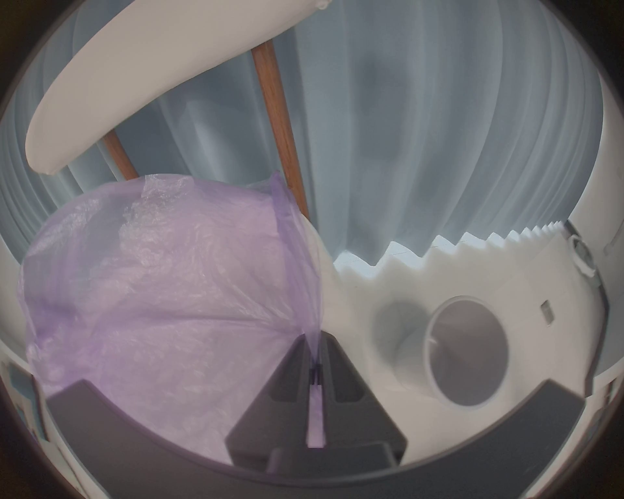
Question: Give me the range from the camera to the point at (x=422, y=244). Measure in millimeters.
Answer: Looks like 608 mm.

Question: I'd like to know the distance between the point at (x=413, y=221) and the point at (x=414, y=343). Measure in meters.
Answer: My estimate is 0.429 m.

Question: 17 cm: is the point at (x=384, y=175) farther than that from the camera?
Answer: Yes

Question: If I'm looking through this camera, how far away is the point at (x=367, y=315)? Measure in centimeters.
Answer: About 53.5 cm from the camera.

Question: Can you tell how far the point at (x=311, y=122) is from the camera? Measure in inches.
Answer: Around 10.1 in.

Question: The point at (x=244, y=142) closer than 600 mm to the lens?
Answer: Yes

